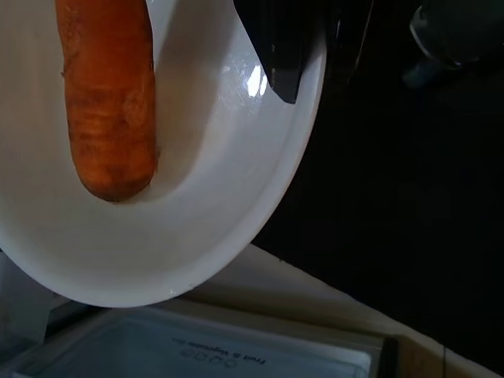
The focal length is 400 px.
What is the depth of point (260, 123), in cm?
12.6
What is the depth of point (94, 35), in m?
0.120
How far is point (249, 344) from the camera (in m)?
0.633
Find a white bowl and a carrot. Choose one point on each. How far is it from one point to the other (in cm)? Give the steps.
White bowl: pixel (232, 140), depth: about 13.5 cm
Carrot: pixel (104, 26), depth: about 12.0 cm
Gap across the image: about 5.1 cm
Depth gap = 13.5 - 12.0 = 1.5 cm
Straight-line distance = sqrt(gap across the image^2 + depth gap^2) = sqrt(5.1^2 + 1.5^2) = 5.3 cm
